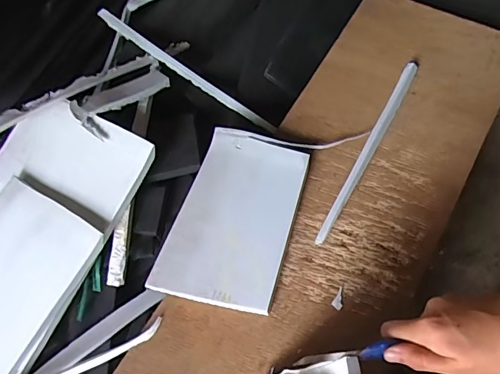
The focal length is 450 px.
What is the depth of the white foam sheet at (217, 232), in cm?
49.3
